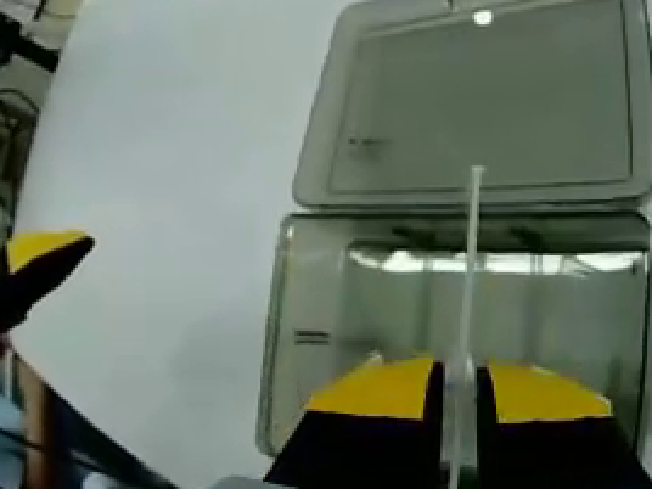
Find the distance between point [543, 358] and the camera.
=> 197 millimetres
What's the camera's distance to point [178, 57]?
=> 435 millimetres
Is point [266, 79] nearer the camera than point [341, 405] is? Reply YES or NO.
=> NO
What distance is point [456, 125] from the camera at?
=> 215 millimetres
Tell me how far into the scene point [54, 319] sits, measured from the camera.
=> 514 millimetres
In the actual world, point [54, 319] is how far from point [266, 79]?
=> 374 millimetres
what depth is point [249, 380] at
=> 304 millimetres
